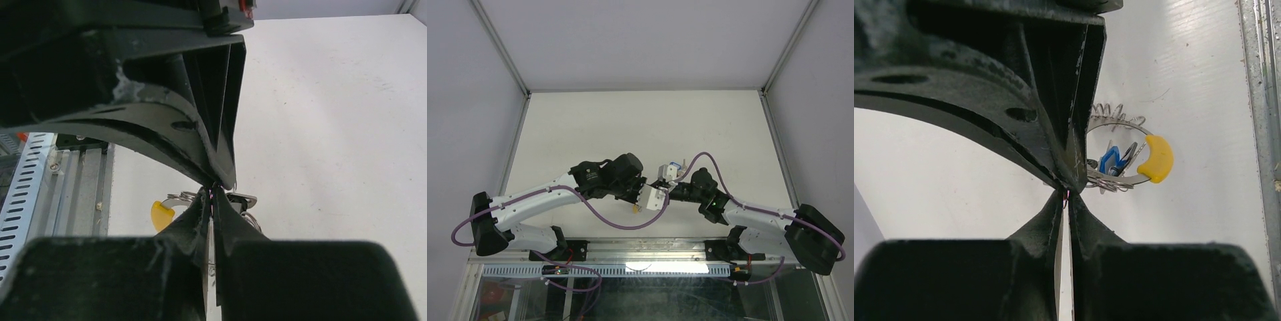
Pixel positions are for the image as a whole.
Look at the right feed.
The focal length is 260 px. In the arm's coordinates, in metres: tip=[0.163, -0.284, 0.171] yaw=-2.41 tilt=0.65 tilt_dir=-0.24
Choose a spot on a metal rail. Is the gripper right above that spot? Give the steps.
Metal rail: at (1261, 134)
Spot straight below the gripper: (1126, 134)
Error right in the picture ~ 0.120 m
Error up in the picture ~ 0.011 m
Picture right, in the arm's axes = (cos(yaw), sin(yaw)) = (cos(-2.41), sin(-2.41)) = (-0.744, -0.668)
Picture up, in the arm's axes = (-sin(yaw), cos(yaw)) = (0.668, -0.744)
Move = error right * picture right + error up * picture up = 0.120 * (-0.744, -0.668) + 0.011 * (0.668, -0.744) = (-0.082, -0.088) m
Goal = tip + move = (0.163, -0.284) + (-0.082, -0.088) = (0.081, -0.372) m
Length of the move = sqrt((-0.082)**2 + (-0.088)**2) = 0.120 m
Lined up (within 0.02 m)? 0.120 >= 0.02, so no
